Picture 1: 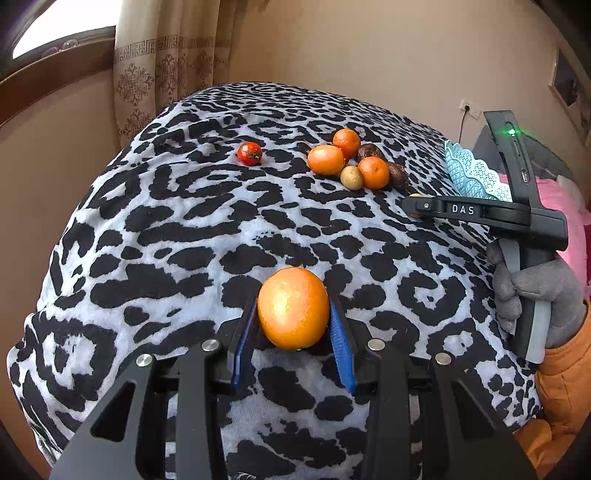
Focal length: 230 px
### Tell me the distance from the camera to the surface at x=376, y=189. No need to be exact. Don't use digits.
Twenty-six centimetres.

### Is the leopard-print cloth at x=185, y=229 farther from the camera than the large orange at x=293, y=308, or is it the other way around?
The leopard-print cloth.

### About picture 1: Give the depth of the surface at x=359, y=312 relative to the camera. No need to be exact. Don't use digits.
Fifteen centimetres.

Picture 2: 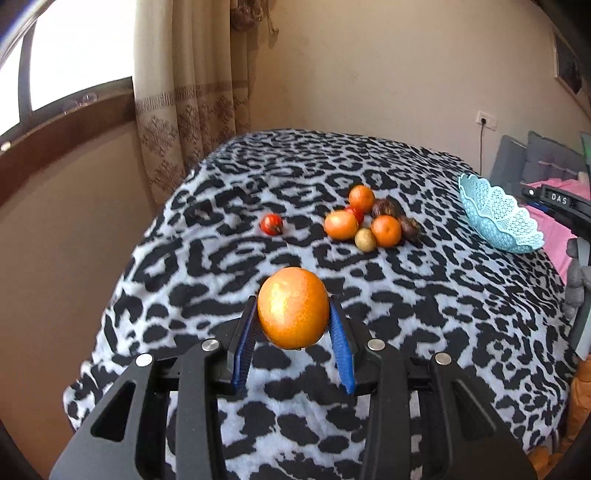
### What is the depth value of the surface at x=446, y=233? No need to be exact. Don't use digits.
Thirty centimetres.

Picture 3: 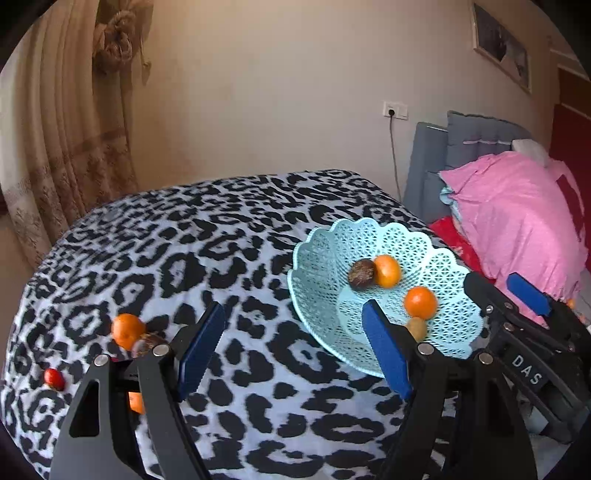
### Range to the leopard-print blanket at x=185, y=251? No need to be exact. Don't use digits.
Thirty centimetres.

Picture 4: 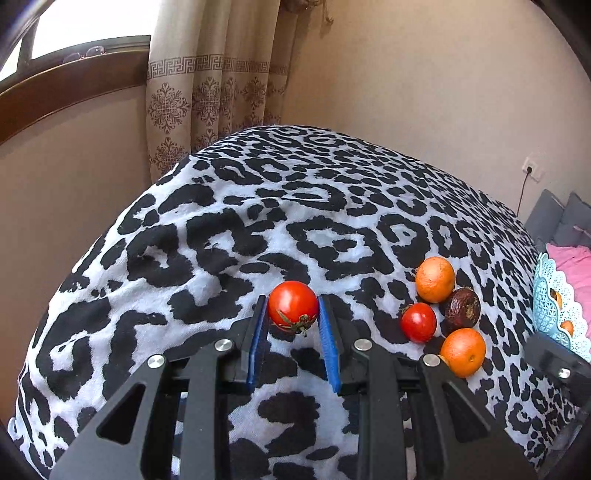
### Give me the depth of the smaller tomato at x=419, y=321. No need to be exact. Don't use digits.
Fourteen centimetres.

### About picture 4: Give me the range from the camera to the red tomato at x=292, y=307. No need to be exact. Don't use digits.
Eleven centimetres.

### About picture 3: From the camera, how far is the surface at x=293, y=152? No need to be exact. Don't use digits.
One hundred seventeen centimetres.

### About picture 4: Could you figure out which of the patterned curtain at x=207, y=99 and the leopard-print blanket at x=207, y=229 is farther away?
The patterned curtain.

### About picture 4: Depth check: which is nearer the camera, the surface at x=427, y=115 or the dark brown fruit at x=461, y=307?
The dark brown fruit at x=461, y=307.

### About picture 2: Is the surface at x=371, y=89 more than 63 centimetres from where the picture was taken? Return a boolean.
True

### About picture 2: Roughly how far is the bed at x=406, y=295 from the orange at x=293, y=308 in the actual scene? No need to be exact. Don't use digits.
Seventeen centimetres.

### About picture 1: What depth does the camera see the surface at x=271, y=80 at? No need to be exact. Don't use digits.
One hundred eight centimetres.

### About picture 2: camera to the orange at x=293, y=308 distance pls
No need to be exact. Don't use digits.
Ten centimetres.

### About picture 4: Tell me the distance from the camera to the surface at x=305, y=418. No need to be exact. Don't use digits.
Ten centimetres.

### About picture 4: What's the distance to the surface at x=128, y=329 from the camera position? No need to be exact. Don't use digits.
Ten centimetres.

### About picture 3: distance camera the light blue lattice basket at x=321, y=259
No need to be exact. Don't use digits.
Twenty-seven centimetres.

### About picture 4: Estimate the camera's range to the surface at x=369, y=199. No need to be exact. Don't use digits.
Twenty-seven centimetres.

